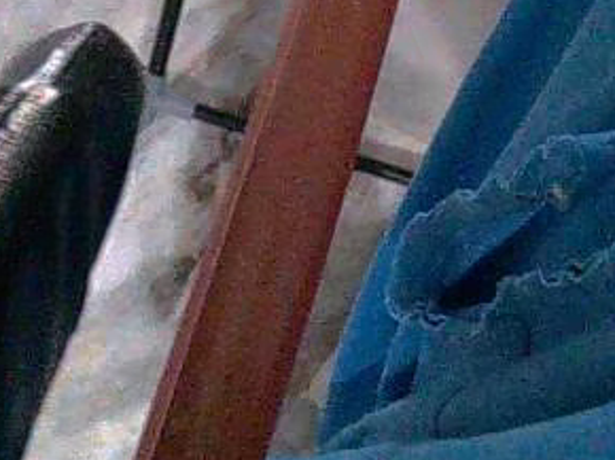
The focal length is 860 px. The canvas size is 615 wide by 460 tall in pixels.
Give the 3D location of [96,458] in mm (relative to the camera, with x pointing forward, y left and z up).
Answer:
(764, 179, -193)

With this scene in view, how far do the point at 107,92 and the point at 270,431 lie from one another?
1.65 inches

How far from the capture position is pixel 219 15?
3.052 feet

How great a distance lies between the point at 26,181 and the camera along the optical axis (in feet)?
0.23

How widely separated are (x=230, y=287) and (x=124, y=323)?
0.72 meters

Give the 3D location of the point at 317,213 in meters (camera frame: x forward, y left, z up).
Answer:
(0.113, -0.001, 0.002)

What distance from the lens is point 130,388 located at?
789 mm

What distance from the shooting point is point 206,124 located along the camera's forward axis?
882 mm

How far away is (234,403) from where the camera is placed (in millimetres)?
95

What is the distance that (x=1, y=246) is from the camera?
2.53 inches

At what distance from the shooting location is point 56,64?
0.08 meters

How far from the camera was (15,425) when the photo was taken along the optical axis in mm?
72

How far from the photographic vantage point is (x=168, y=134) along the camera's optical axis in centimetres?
87.0

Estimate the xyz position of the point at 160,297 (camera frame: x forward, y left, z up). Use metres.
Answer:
(0.819, 0.137, -0.062)
